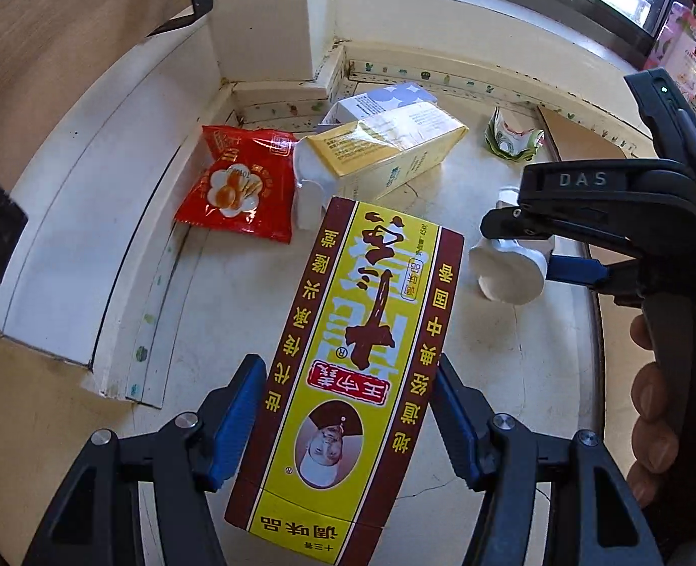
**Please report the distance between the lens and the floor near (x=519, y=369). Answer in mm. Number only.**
191

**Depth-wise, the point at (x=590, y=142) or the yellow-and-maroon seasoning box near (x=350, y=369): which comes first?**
yellow-and-maroon seasoning box near (x=350, y=369)

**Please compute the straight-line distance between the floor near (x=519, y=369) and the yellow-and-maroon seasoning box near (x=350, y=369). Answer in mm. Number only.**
151

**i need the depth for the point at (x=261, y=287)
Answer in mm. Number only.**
200

